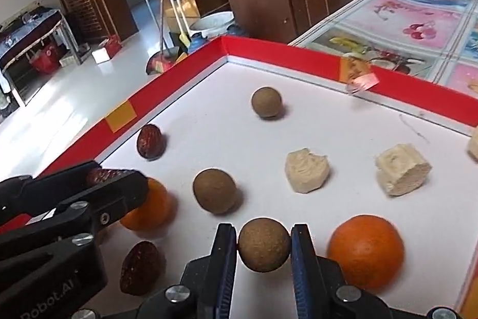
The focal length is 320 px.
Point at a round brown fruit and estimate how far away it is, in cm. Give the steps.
Location: (264, 245)
Endpoints: (264, 217), (264, 271)
Apparent span = 271 − 217 = 54 px
True span ≈ 2.0 cm
Depth = focal length × true span / apparent span = 320 × 2.0 / 54 = 11.9 cm
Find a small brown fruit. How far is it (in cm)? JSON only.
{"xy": [144, 264], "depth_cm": 14.3}
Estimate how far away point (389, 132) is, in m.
0.201
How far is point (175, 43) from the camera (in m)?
2.229
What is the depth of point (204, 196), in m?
0.162
